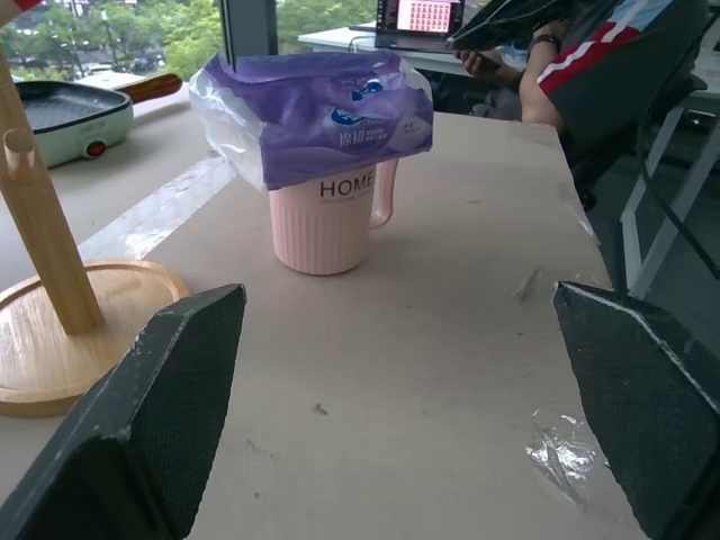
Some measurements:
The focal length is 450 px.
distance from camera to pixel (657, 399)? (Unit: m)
0.067
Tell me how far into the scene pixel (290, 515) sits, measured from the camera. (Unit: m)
0.187
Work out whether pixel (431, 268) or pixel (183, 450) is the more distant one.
pixel (431, 268)
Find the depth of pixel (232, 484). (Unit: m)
0.197
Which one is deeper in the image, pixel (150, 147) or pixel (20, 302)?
pixel (150, 147)
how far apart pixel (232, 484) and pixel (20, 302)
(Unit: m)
0.187
